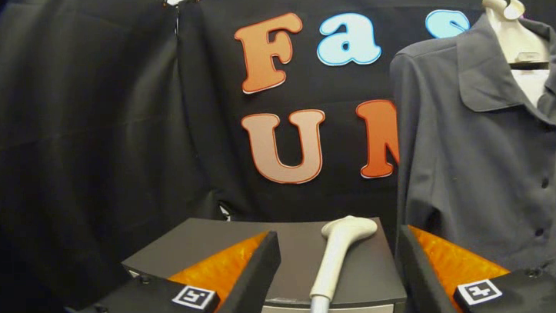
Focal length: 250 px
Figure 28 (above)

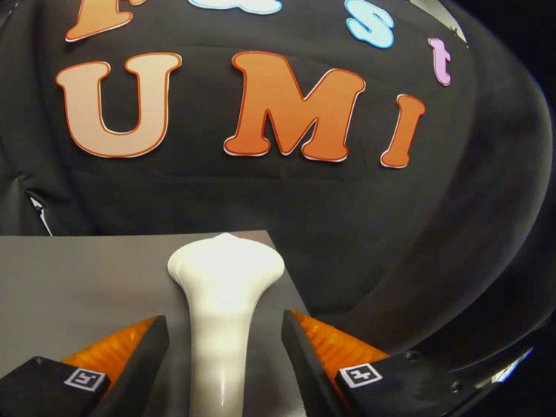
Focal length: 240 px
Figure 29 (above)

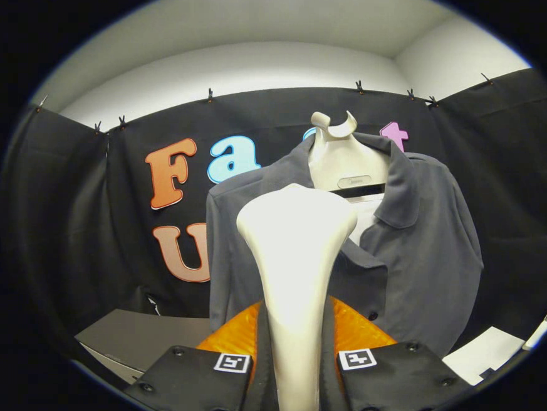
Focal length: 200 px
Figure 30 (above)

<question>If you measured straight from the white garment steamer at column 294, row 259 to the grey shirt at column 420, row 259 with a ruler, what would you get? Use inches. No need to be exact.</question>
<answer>8 in</answer>
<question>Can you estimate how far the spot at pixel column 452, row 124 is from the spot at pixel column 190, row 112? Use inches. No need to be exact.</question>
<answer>59 in</answer>
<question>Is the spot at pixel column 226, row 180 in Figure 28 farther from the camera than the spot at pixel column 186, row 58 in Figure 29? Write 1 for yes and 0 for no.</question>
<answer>1</answer>
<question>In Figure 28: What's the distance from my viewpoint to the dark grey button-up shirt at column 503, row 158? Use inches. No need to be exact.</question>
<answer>8 in</answer>
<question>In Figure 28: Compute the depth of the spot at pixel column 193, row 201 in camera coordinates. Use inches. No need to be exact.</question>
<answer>41 in</answer>
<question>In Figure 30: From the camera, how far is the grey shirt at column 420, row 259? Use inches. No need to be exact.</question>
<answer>8 in</answer>
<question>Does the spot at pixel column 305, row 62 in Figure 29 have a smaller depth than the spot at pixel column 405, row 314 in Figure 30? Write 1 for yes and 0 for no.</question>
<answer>0</answer>
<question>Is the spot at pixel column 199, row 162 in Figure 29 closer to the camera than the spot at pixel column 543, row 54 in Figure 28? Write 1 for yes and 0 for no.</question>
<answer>0</answer>
